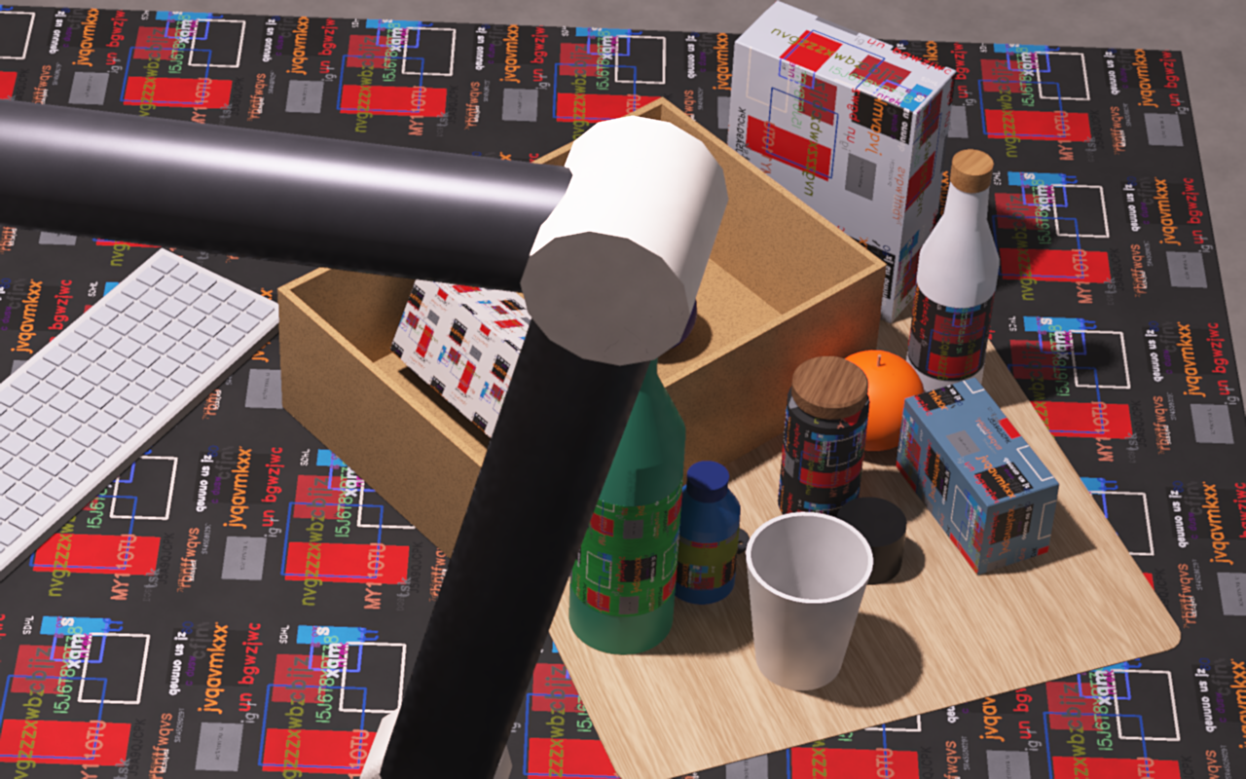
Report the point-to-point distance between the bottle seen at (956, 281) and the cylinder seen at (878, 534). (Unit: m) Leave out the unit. 0.20
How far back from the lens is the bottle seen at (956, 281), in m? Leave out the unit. 2.57
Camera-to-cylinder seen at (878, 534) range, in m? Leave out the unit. 2.51
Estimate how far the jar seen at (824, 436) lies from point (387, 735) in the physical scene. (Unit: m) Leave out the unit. 0.45
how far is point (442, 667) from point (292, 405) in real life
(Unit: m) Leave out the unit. 0.60
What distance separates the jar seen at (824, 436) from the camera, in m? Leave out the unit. 2.50
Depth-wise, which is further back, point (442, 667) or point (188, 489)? point (188, 489)
